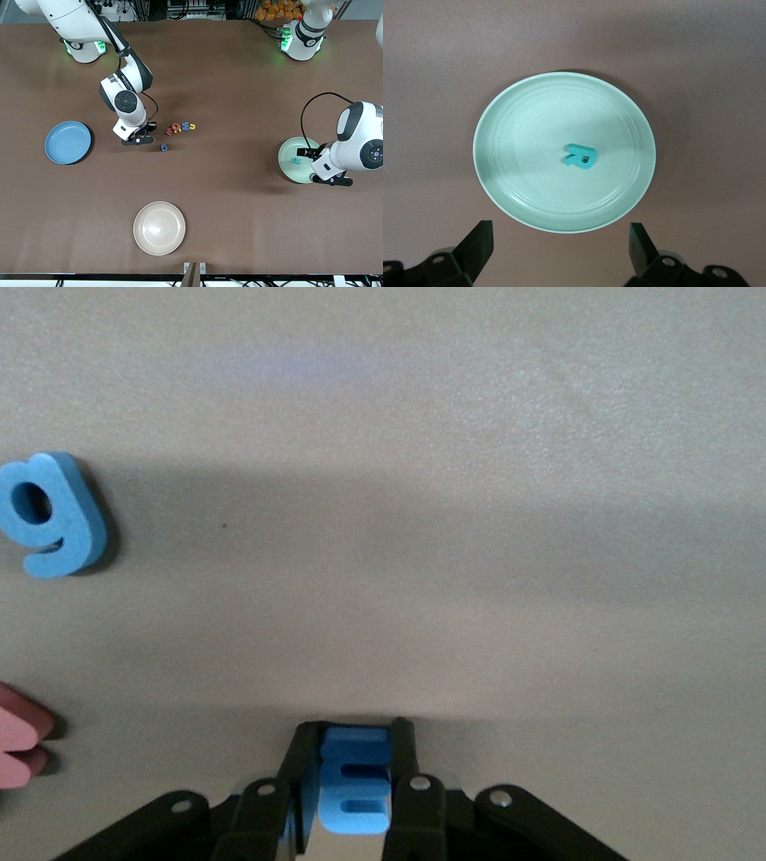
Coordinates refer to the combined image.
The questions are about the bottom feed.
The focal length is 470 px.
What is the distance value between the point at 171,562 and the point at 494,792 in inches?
4.32

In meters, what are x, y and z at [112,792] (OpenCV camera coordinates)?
(-0.092, 0.074, 0.158)

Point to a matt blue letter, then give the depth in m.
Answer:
(354, 789), 0.145 m

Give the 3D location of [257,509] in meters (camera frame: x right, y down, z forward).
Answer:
(-0.037, -0.019, 0.138)

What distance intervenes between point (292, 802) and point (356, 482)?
0.09m

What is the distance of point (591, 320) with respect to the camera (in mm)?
130

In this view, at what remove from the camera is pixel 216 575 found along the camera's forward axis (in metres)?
0.14

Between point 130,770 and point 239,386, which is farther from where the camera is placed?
point 130,770

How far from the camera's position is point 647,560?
0.15 metres

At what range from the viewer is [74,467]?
131 mm

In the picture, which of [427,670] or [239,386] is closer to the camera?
[239,386]

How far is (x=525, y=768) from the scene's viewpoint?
0.534ft

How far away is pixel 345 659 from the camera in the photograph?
0.493 ft

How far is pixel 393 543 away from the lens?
142 millimetres

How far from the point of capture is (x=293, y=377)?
13.0 centimetres

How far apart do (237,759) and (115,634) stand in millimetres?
57

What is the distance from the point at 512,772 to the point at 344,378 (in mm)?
140
